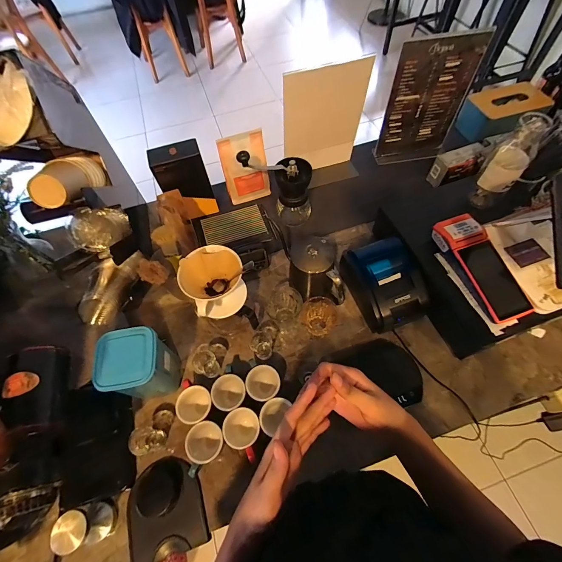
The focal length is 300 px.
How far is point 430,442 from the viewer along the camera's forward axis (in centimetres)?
38.5

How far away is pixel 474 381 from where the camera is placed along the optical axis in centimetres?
58.4

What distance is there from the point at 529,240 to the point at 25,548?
3.474 ft

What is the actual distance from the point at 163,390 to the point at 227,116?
2.31m

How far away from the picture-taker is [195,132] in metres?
2.34

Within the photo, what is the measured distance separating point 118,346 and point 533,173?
94.3 cm

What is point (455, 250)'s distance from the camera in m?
0.57

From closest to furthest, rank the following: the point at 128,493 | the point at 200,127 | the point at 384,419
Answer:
the point at 384,419 → the point at 128,493 → the point at 200,127

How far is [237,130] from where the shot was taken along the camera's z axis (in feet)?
7.26

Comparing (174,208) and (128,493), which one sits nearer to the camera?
(128,493)

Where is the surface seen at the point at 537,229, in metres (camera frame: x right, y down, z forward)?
(0.498, -0.100, 0.581)

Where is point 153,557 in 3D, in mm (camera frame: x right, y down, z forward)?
(-202, 439, 474)

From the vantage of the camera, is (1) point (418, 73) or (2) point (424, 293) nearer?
(2) point (424, 293)

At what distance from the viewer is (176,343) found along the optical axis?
0.67 metres

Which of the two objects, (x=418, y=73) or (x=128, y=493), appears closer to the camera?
(x=128, y=493)

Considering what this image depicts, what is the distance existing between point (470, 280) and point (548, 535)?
1.25 m

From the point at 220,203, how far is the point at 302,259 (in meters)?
0.40

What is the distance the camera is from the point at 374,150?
0.88 m

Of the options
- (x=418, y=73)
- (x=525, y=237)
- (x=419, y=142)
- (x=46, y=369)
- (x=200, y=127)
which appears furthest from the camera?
(x=200, y=127)

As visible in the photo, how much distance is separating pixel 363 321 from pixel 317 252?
19.3cm

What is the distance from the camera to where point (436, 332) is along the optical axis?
62.1cm

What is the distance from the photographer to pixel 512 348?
1.983 ft

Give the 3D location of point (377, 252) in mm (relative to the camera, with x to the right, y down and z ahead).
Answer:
(201, -60, 625)
